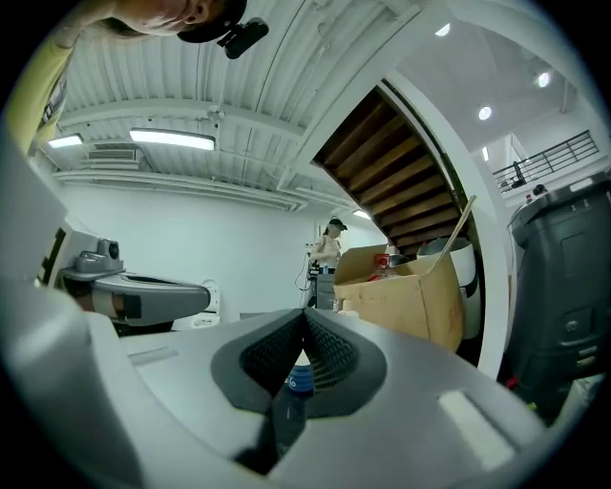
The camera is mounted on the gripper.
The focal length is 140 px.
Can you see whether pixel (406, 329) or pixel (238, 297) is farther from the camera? pixel (238, 297)
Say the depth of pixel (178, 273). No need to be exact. 1.9 m
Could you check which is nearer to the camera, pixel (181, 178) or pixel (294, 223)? pixel (181, 178)
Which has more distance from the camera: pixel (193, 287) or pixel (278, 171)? pixel (278, 171)
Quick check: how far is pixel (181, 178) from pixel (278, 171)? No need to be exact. 1.6 m
